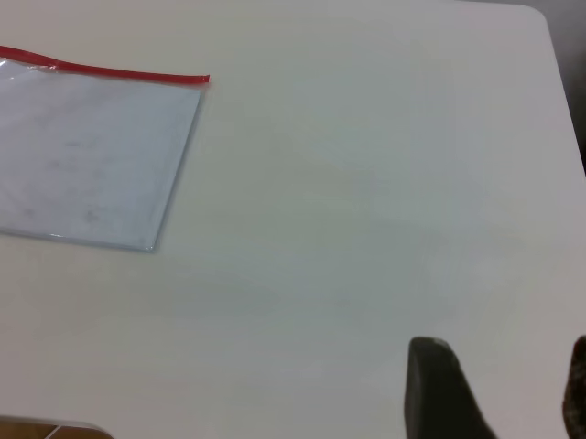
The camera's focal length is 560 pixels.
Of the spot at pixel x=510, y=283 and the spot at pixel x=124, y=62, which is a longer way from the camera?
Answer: spot at pixel x=124, y=62
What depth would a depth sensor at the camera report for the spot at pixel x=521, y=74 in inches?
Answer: 26.8
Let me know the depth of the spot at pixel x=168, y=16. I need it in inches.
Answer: 28.1
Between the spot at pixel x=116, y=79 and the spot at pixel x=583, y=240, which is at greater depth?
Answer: spot at pixel x=116, y=79
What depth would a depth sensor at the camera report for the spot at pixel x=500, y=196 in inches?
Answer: 23.0
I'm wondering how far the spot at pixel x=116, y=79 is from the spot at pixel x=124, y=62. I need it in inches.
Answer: 1.1
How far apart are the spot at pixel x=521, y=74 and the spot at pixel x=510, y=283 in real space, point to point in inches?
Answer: 11.4
